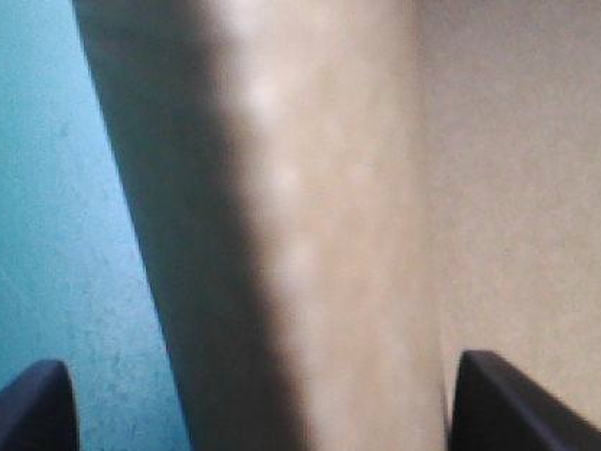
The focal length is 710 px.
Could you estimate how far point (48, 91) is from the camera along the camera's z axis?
0.386 m

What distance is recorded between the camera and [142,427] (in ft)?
1.157

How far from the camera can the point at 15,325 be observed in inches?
13.94

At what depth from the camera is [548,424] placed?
0.307ft

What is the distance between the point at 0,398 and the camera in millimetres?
96

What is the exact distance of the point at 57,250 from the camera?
0.368 m

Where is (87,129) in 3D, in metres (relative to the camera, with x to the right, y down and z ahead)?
(-0.117, -0.053, 0.386)

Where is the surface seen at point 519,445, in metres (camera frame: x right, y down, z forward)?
(0.028, 0.028, 0.095)

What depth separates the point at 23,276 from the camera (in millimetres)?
361

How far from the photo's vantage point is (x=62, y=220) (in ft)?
1.222

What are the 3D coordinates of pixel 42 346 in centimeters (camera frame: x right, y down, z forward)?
(-12.9, 6.1, 35.4)

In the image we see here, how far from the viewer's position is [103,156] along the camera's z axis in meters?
0.385

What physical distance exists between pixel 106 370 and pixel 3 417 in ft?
0.902
